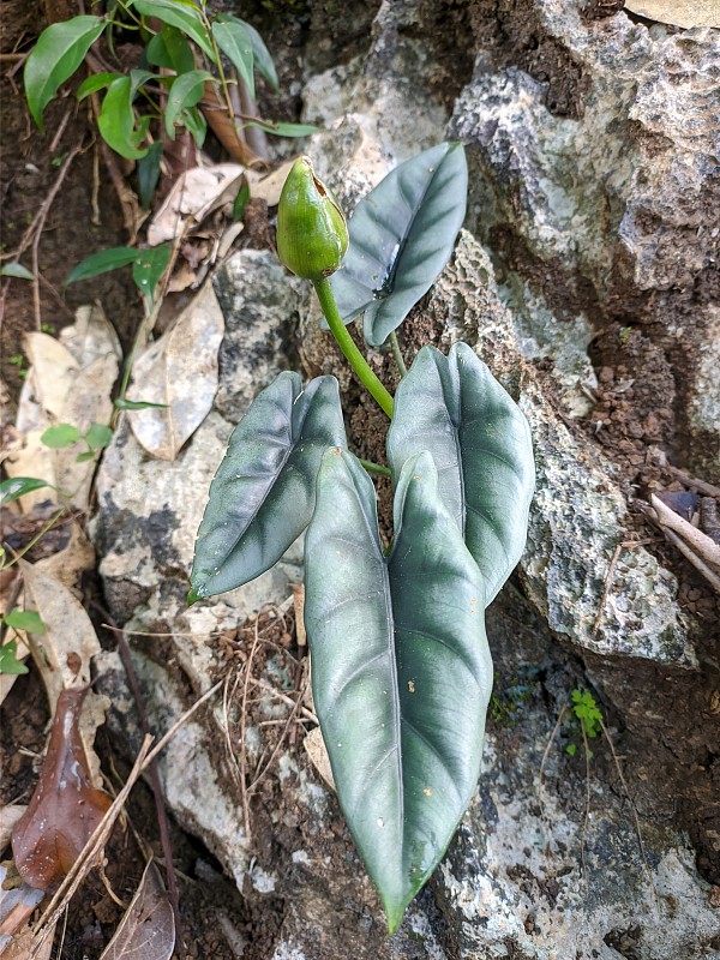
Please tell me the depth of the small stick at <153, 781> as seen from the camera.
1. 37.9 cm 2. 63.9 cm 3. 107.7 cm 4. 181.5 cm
1
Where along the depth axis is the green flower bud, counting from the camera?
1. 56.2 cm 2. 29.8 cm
2
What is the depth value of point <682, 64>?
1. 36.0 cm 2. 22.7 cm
1
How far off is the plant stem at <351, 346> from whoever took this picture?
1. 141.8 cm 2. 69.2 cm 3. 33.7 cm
3
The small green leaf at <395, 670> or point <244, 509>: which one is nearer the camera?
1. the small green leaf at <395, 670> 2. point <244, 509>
1
